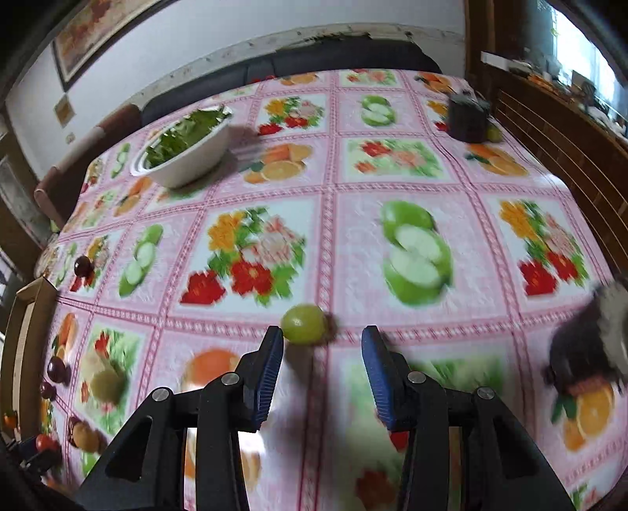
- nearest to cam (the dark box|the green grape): green grape
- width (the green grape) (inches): 1.0
